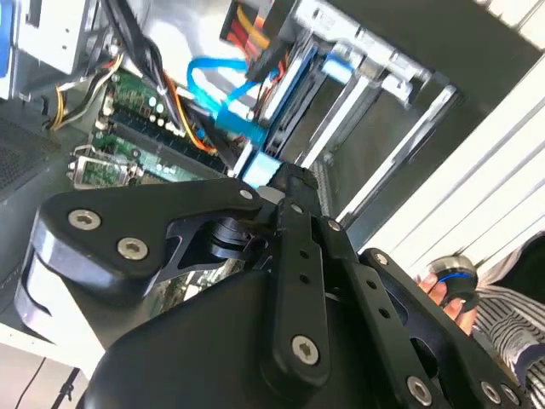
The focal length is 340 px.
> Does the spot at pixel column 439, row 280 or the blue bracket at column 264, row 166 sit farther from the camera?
spot at pixel column 439, row 280
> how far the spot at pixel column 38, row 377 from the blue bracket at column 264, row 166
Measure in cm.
190.0
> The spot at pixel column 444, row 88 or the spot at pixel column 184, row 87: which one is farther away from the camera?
spot at pixel column 184, row 87
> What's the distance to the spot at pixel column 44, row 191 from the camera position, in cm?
34.6
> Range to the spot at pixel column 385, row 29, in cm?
16.4
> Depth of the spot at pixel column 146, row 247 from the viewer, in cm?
7.6
